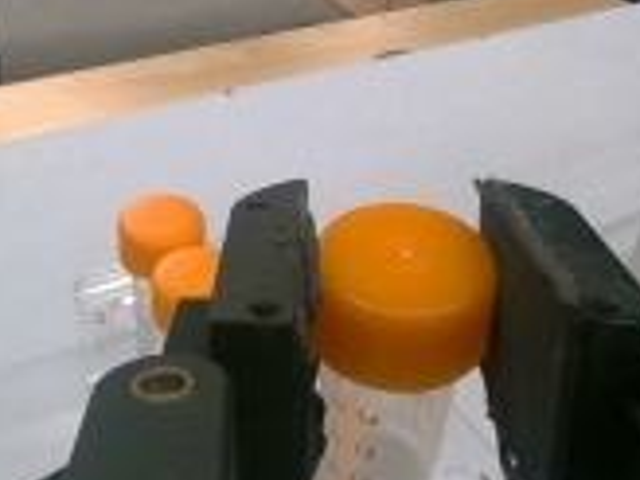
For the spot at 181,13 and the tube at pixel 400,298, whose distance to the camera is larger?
The spot at 181,13 is the more distant one.
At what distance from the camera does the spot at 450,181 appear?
0.45 m.
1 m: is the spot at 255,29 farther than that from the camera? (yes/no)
Yes
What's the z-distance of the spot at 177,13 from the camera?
2.27 m.
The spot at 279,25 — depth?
It's roughly 2.24 m from the lens.
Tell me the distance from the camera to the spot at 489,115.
The depth is 0.51 m.
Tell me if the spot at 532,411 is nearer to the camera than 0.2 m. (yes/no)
Yes
